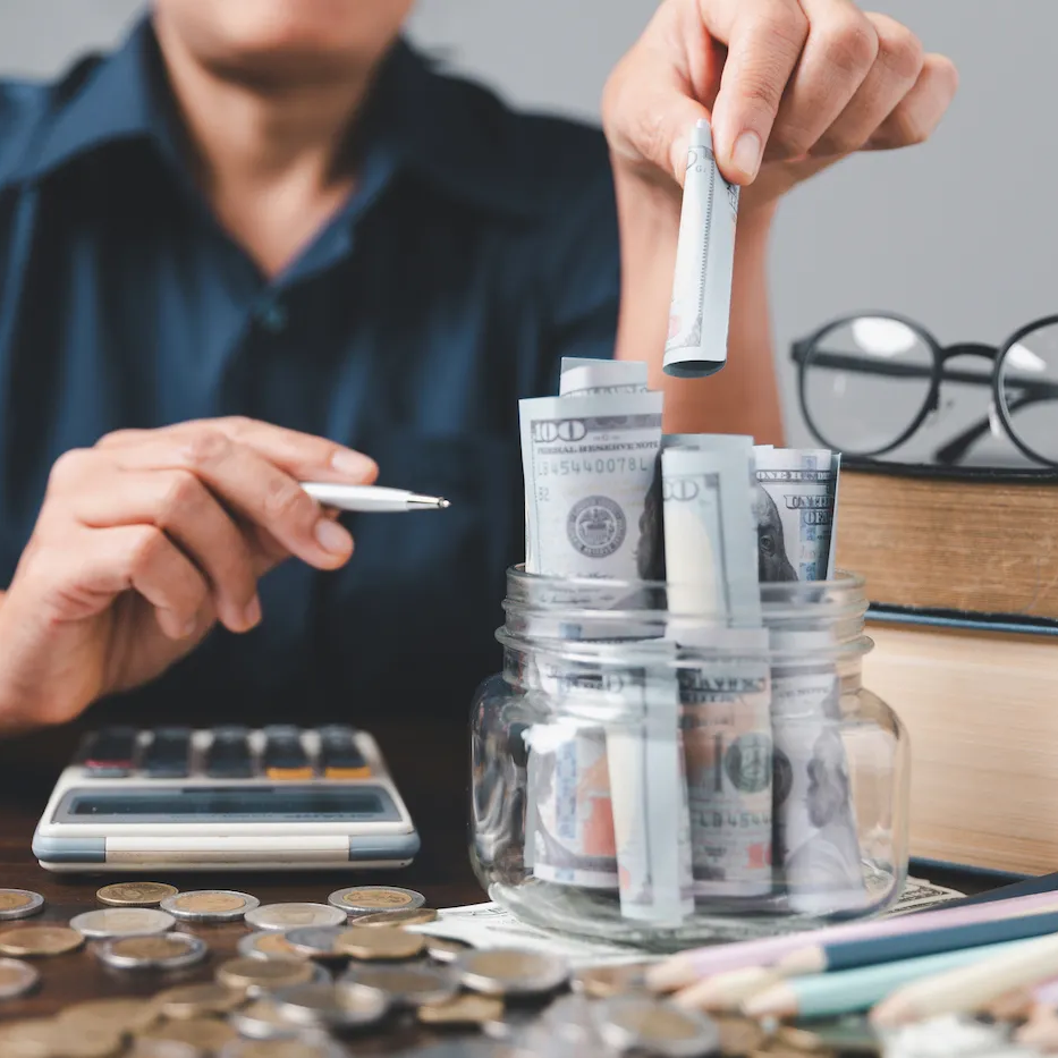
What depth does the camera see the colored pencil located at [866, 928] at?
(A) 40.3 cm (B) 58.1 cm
A
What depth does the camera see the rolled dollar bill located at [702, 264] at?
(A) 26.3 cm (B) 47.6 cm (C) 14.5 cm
B
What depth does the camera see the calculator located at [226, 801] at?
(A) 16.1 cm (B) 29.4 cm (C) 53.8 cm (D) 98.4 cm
C
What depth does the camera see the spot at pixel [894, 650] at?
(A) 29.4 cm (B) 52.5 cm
B
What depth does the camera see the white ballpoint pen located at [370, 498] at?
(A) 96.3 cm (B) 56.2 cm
B
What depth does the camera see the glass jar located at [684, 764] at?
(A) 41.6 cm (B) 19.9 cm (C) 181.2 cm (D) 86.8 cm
A
